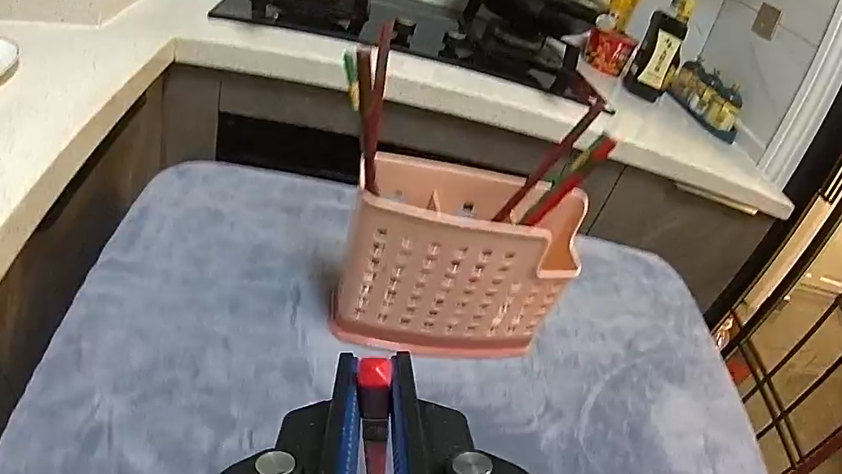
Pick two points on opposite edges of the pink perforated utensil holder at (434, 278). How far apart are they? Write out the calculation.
Real size ≈ 16.0 cm
Edges: (444, 355), (477, 169)
Size in the image = √((477 - 444)² + (355 - 169)²) = 189 px
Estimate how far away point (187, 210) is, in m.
0.487
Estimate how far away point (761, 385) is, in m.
0.933
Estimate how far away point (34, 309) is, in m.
0.415
